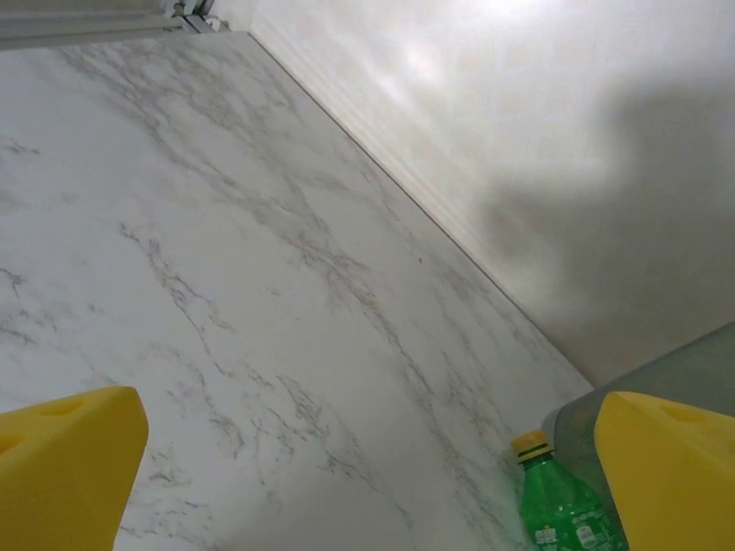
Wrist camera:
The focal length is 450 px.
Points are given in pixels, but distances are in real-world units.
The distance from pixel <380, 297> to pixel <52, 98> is 28.8cm.
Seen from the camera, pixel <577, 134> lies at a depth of 46.9cm.
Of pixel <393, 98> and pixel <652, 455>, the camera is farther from pixel <393, 98>.
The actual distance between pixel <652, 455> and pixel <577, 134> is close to 46.3cm.
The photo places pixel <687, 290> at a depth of 51.0cm.
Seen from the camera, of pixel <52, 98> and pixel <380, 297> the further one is pixel <380, 297>.
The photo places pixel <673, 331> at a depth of 54.0cm.
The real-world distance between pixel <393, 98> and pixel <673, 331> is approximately 43.7cm.
